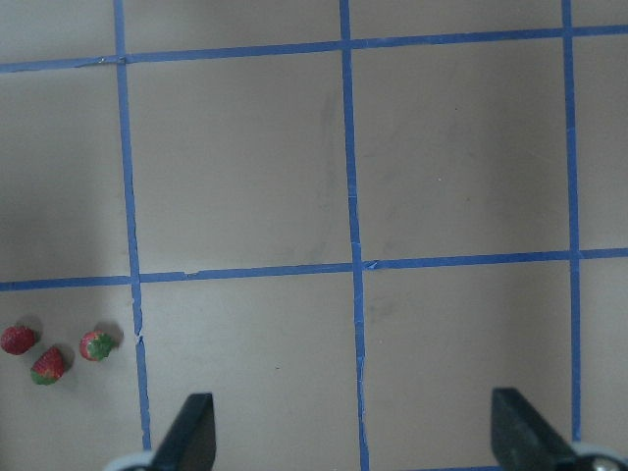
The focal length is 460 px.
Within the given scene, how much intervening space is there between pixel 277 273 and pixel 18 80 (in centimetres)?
34.6

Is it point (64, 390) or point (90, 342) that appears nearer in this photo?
point (90, 342)

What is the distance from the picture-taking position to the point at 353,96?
483 millimetres

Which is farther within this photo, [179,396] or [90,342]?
[179,396]

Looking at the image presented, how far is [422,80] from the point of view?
0.48m

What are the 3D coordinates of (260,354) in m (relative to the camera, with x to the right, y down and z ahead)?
(-0.060, 0.129, 0.501)

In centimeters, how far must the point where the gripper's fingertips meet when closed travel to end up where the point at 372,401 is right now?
36.7

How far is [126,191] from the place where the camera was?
1.614 feet

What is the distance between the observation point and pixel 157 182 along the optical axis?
49.1 centimetres

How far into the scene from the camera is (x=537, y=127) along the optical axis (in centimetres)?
48.2

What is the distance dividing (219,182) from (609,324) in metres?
0.45

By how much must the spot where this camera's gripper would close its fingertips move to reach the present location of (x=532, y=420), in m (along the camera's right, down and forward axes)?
(0.046, -0.008, -0.038)

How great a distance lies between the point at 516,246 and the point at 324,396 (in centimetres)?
26.5

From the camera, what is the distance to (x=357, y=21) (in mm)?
478

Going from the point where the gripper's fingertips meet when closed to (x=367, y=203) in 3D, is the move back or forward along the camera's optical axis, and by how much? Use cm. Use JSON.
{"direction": "forward", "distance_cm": 32.9}

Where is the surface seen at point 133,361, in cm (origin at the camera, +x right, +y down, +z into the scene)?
(-20.0, 13.8, 50.2)

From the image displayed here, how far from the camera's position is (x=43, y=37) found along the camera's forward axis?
1.584 feet

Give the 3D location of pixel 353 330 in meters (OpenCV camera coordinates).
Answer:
(0.042, 0.102, 0.498)

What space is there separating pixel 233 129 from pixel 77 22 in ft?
0.66

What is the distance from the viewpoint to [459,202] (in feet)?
1.60

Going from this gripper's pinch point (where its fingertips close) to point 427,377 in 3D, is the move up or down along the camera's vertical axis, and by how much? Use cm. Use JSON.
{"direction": "down", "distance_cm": 9.6}

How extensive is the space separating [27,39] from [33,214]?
0.19m

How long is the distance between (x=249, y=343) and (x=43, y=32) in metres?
0.40

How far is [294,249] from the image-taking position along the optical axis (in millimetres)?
493
